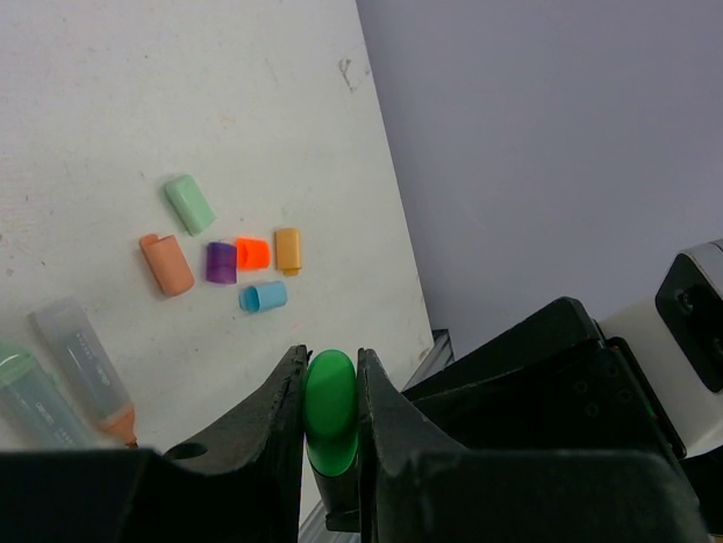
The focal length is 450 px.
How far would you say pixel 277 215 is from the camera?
0.45 metres

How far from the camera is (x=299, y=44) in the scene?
523 mm

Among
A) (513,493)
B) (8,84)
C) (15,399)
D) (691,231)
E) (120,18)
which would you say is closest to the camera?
(513,493)

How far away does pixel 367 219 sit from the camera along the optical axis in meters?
0.61

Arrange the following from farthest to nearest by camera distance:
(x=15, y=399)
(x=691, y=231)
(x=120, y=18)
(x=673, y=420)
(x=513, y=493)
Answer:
(x=691, y=231) > (x=120, y=18) > (x=15, y=399) > (x=673, y=420) > (x=513, y=493)

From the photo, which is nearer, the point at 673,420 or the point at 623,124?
the point at 673,420

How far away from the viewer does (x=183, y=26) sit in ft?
1.22

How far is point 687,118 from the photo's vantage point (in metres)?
0.58

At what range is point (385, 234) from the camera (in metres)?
0.66

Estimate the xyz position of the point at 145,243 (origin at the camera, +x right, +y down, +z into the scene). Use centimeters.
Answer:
(-14.9, -1.9, 31.3)

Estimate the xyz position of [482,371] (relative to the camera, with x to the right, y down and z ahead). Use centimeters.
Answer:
(5.1, 4.2, 18.9)

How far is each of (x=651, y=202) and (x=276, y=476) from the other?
706mm

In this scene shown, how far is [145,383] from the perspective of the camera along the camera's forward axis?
11.93 inches

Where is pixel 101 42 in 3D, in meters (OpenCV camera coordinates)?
(-0.176, -0.155, 0.307)

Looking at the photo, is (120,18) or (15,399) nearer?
(15,399)

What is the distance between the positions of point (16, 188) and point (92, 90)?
0.09 meters

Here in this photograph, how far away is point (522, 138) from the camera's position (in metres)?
0.67

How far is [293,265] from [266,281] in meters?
0.03

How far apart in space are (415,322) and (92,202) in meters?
0.51

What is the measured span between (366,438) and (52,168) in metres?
0.28

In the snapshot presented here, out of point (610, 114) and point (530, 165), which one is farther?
point (530, 165)

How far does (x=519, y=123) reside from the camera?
0.67m

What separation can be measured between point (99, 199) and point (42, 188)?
0.03 meters
